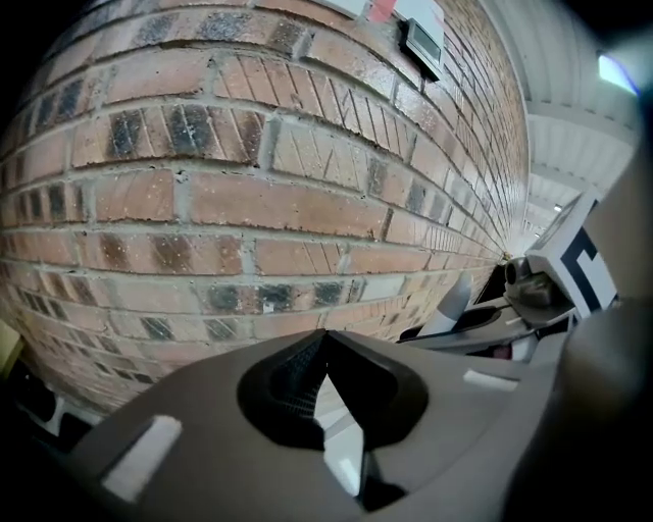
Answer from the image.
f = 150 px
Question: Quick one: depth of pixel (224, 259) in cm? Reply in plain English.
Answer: Approximately 15.0 centimetres.

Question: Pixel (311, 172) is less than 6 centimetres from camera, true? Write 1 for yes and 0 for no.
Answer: 0

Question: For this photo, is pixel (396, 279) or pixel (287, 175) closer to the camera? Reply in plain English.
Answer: Pixel (287, 175) is nearer.

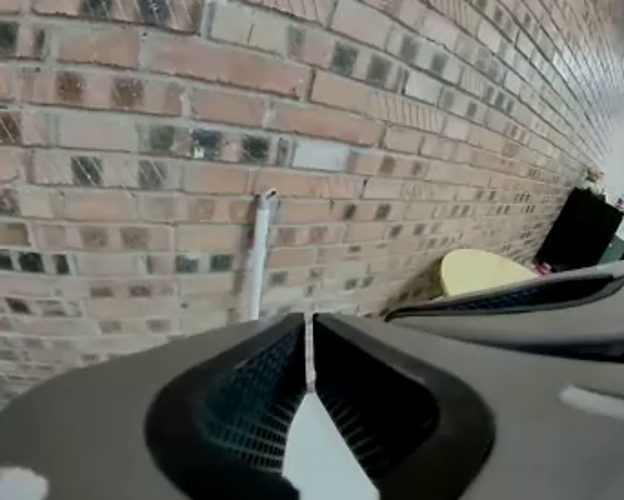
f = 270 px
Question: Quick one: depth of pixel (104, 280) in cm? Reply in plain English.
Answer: Approximately 45.5 centimetres.

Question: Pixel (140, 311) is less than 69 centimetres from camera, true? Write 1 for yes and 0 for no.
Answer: 1

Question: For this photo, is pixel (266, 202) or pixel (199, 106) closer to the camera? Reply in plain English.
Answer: Pixel (199, 106) is nearer.

